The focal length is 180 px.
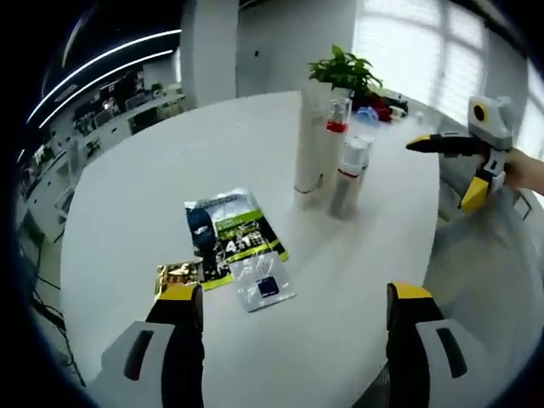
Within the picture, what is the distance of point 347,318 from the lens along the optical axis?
6.64 inches

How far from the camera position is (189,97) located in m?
1.989

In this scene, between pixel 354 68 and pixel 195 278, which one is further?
pixel 354 68

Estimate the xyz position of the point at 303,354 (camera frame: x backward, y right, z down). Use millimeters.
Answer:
(-140, 14, 147)

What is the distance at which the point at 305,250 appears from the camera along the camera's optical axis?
0.233m

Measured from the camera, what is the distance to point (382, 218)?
11.07 inches

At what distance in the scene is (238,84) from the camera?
271.0cm

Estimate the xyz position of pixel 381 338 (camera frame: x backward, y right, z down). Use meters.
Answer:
(-0.146, 0.105, 0.148)

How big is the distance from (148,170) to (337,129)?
456 millimetres

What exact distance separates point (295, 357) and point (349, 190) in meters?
0.215

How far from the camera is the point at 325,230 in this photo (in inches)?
10.17

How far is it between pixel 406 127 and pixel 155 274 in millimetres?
1248

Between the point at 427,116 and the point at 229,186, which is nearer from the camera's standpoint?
the point at 229,186

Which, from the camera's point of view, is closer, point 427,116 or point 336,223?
point 336,223

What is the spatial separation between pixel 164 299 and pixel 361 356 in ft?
0.633

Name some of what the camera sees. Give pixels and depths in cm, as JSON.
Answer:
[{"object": "white table", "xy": [170, 169], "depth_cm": 35.8}]

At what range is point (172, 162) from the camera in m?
0.381

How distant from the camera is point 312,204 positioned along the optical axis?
0.970 ft
